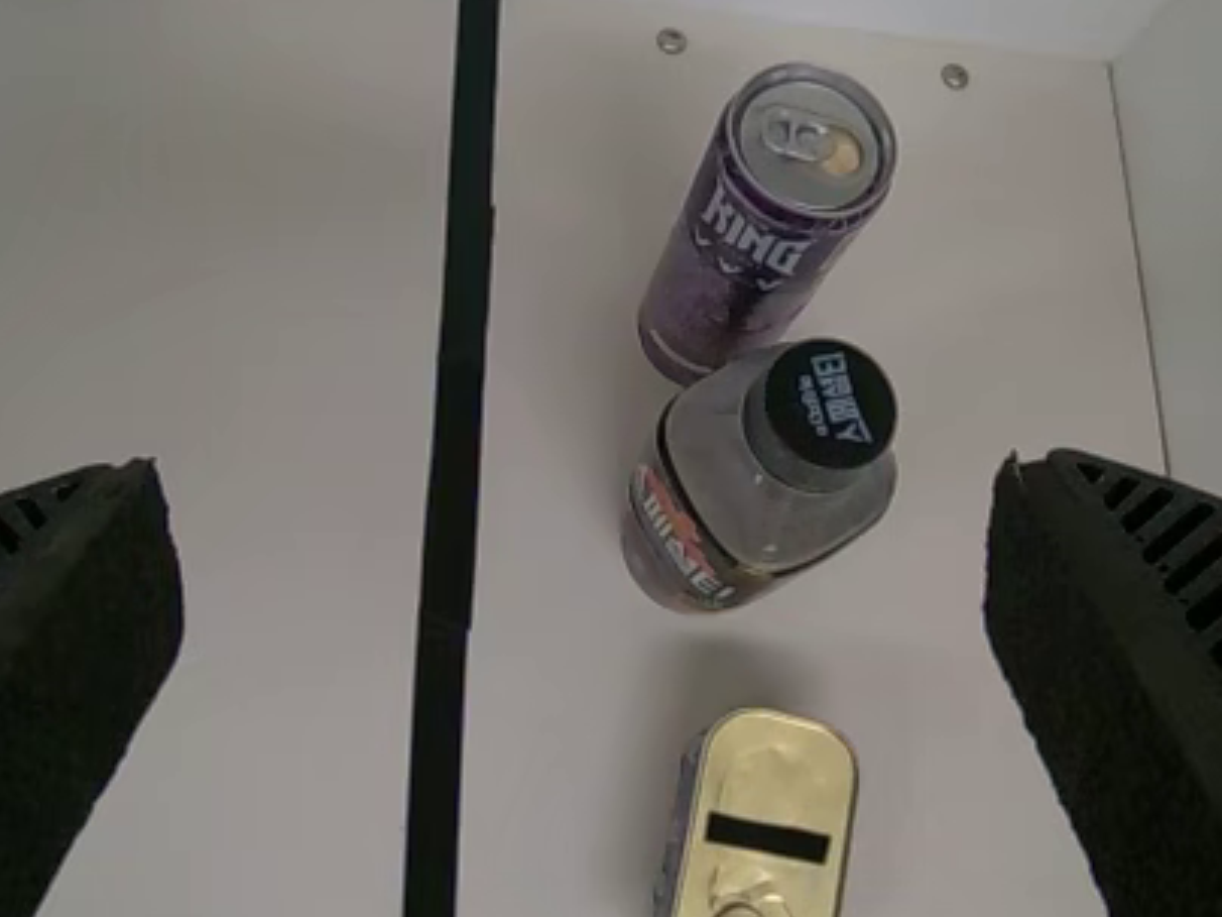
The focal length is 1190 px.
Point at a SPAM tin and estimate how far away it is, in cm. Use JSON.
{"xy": [757, 870], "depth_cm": 39.5}
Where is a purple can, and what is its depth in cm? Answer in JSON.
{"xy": [763, 228], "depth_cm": 37.0}
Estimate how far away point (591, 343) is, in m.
0.494
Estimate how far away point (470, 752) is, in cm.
43.2
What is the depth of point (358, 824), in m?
0.416
